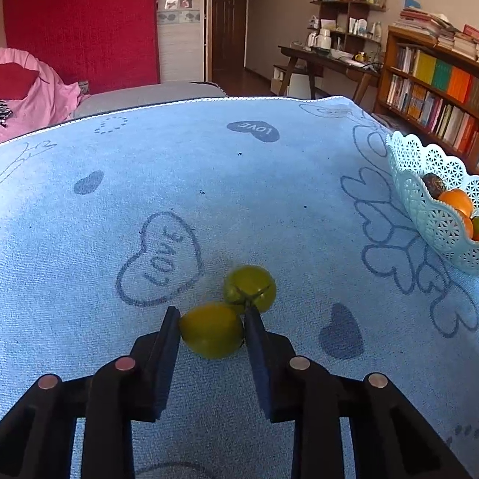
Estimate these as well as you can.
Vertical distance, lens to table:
138 millimeters
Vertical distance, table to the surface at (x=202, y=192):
0 millimeters
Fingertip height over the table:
17 millimeters
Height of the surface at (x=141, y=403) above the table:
59 millimeters
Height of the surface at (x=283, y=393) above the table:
58 millimeters
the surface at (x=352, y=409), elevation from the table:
59 millimeters
